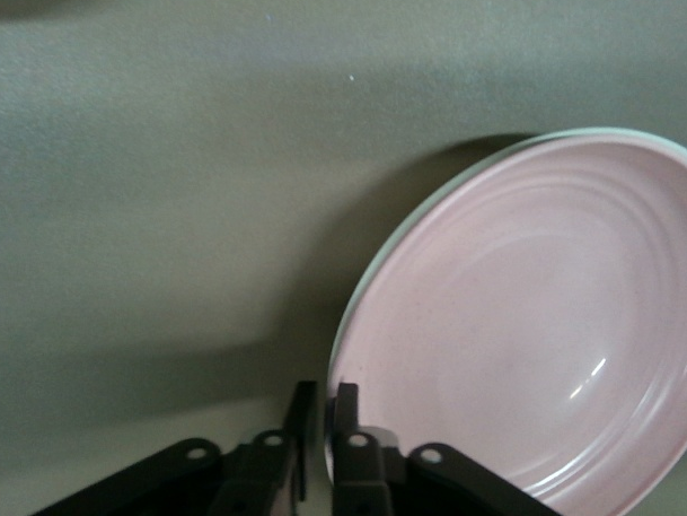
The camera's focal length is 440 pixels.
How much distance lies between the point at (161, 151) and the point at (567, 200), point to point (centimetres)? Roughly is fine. ~15 centimetres
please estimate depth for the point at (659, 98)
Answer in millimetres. ~173 millimetres
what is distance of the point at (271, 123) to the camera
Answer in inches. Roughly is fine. ~6 inches
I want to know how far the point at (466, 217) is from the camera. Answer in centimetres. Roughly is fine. ~16 centimetres
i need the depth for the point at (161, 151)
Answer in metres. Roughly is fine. ~0.15 metres
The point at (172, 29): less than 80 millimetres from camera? No
